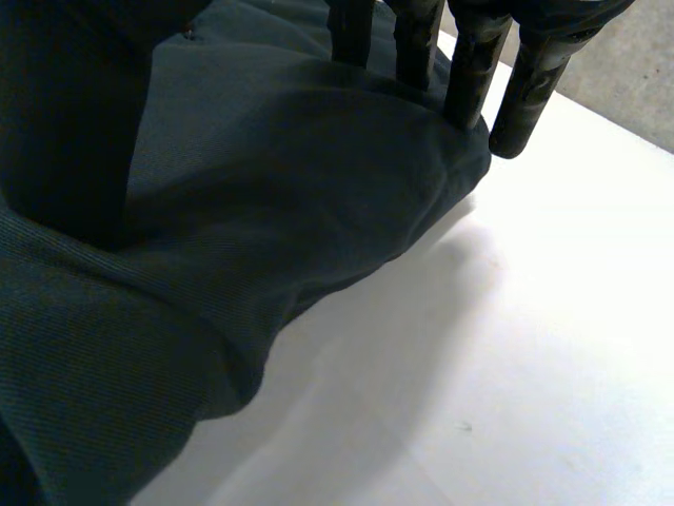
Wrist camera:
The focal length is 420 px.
Operator: The point at (x=548, y=140) is it farther from camera than the point at (x=273, y=390)? Write 1 for yes and 0 for no.
Robot: 1
Operator: Estimate the distance from the camera to the point at (x=671, y=177).
Robot: 0.435 m
Operator: Find the distance between the point at (x=577, y=144) and the camera.
Robot: 0.454 m
Operator: Tell me how far into the scene the point at (x=566, y=111) sits, measured from the camera.
Robot: 0.502 m
Operator: What's the 3D distance the point at (x=273, y=390) to the point at (x=577, y=144)?
Robot: 0.416 m
Operator: What distance separates the point at (x=601, y=32) from the camera?
Robot: 0.492 m
